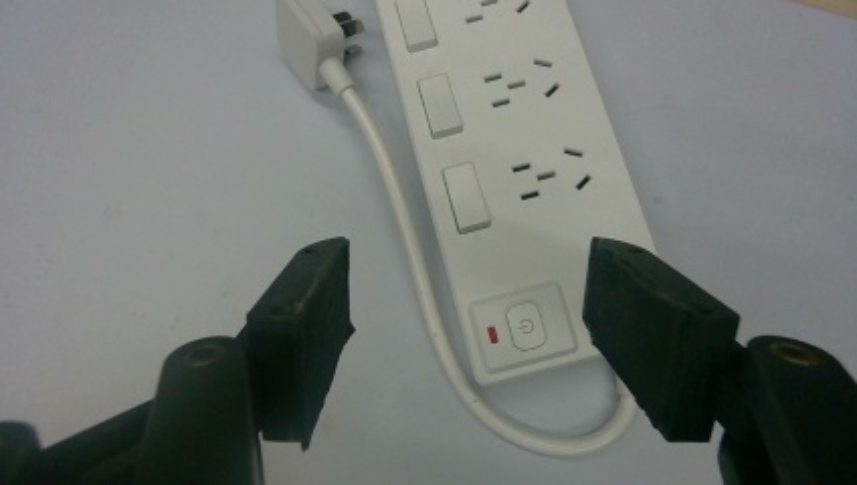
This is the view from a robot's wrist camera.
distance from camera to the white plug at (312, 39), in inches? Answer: Roughly 7.6 inches
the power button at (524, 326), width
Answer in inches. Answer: Roughly 0.5 inches
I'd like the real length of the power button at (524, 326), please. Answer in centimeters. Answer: Roughly 1.8 centimeters
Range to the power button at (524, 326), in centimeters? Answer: Roughly 17.4 centimeters
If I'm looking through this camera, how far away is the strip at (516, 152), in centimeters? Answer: Roughly 18.9 centimeters
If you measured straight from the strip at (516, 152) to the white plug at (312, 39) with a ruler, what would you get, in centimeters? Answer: Roughly 10.3 centimeters
